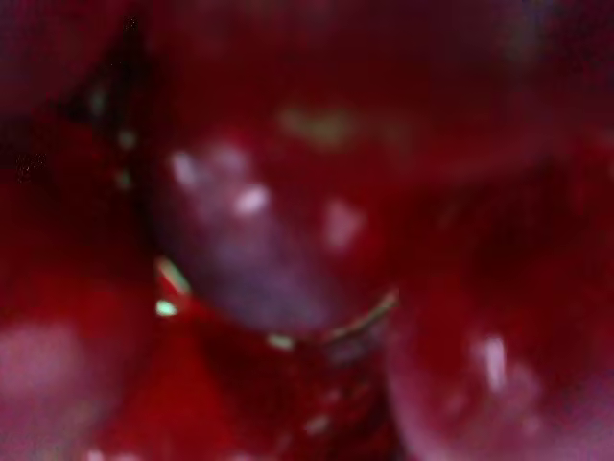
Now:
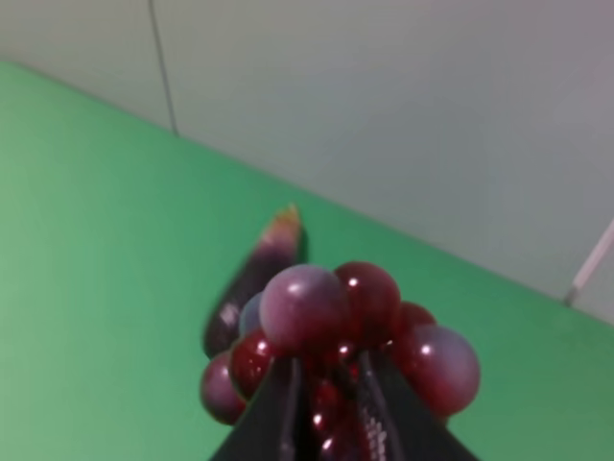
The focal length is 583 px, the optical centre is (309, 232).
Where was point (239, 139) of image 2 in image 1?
out of view
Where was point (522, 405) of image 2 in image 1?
out of view
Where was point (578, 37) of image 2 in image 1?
out of view
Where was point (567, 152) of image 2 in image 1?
out of view
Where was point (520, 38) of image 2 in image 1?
out of view
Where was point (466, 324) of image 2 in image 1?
out of view
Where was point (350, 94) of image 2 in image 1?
out of view
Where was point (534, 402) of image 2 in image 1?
out of view
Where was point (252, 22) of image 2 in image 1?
out of view
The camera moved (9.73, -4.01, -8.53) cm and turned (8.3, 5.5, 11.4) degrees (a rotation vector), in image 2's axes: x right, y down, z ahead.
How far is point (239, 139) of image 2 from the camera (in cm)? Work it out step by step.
Same point in image 1: out of view, so can't triangulate
Depth ~ 55.7 cm
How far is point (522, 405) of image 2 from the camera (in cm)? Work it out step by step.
Same point in image 1: out of view, so can't triangulate
Depth ~ 42.0 cm
